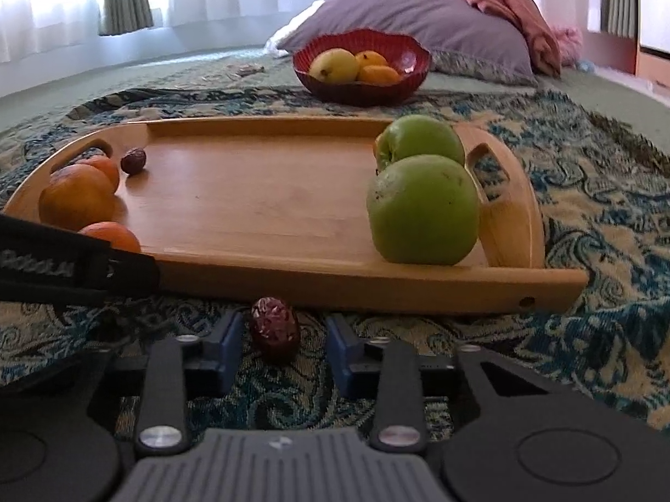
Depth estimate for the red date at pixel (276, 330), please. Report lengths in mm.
Somewhere near 159 mm.
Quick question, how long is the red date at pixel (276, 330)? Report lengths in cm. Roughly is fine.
About 3 cm.
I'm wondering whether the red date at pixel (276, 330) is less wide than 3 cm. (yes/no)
yes
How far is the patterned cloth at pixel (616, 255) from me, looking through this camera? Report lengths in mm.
It's 189 mm away.
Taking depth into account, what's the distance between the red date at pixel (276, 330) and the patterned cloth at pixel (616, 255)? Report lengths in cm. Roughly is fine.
About 21 cm apart.
